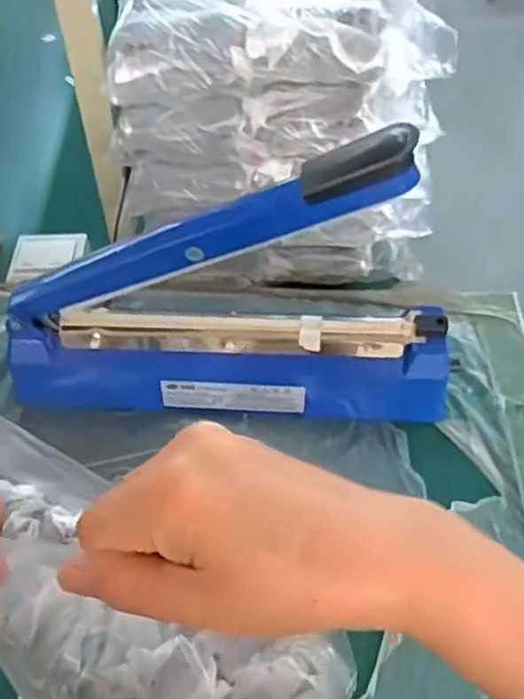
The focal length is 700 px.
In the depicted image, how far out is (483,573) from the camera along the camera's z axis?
22.9cm

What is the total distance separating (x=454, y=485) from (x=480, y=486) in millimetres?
23

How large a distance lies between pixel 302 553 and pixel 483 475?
1.450 ft

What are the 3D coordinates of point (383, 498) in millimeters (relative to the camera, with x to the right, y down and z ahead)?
(40, 50, 233)

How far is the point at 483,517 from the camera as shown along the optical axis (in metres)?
0.58

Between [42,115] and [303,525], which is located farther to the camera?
[42,115]

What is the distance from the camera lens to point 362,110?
67.0 cm

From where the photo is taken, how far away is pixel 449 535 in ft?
0.76

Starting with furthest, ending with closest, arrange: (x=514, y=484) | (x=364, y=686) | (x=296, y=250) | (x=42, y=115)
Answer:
(x=42, y=115), (x=296, y=250), (x=514, y=484), (x=364, y=686)

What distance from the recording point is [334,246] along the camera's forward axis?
2.586ft

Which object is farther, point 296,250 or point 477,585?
point 296,250

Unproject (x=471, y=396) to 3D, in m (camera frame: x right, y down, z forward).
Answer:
(0.195, 0.045, 0.665)

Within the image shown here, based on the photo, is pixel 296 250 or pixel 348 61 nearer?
pixel 348 61

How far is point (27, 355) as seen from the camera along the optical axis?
628mm

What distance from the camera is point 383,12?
2.156 feet

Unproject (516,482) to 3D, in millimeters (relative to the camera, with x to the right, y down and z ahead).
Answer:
(217, 114, 605)

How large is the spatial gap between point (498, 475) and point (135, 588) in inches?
17.97

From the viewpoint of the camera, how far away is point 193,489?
219 mm

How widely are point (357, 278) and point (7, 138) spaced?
2.338 feet

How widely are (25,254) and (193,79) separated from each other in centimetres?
32.6

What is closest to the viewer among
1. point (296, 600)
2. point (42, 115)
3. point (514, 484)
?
point (296, 600)

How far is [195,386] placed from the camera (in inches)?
25.12

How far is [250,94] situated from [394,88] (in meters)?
0.16
